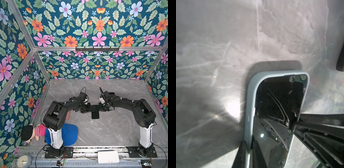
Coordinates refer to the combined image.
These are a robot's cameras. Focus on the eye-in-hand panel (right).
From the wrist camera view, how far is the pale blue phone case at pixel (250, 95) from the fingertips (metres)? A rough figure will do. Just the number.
0.05
